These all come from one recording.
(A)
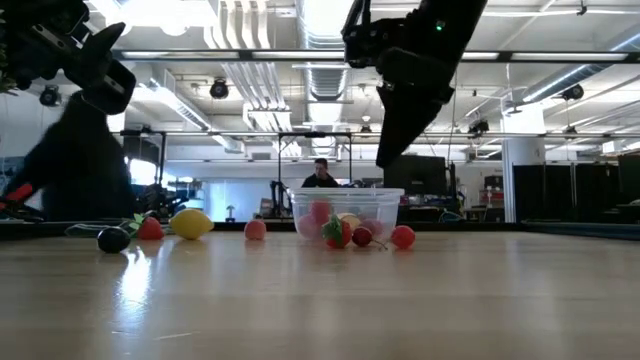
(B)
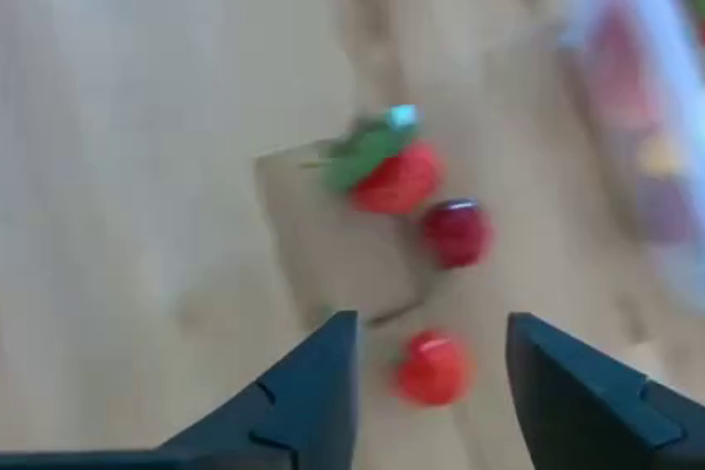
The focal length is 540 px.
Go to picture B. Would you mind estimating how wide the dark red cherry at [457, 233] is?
Approximately 0.023 m
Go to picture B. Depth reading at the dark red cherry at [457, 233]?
Approximately 0.187 m
